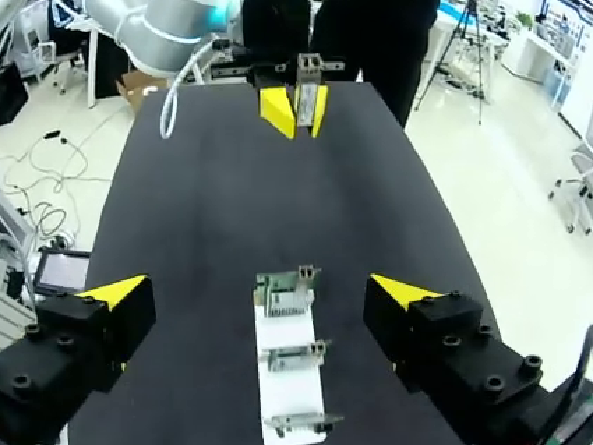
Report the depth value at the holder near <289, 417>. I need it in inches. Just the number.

11.2

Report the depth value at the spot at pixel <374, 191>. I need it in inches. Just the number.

21.9

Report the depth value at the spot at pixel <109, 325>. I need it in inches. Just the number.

3.0

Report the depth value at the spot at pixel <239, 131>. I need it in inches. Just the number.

25.0

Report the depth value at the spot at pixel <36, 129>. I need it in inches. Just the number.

66.3

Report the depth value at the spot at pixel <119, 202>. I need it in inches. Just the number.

19.7

